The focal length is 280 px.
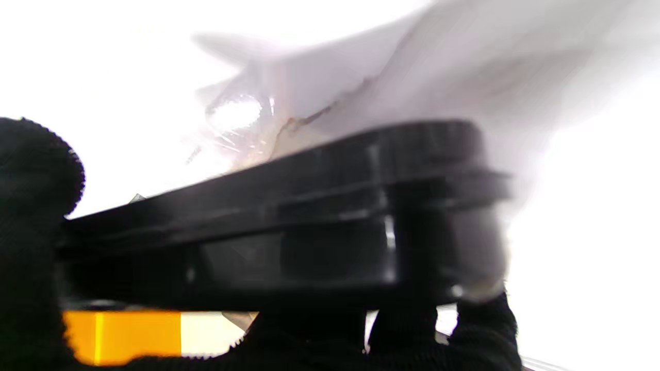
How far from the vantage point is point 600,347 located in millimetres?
220

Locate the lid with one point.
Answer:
[330, 176]

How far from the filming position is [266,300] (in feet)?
0.224

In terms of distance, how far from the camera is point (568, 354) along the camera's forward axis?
26.5 cm
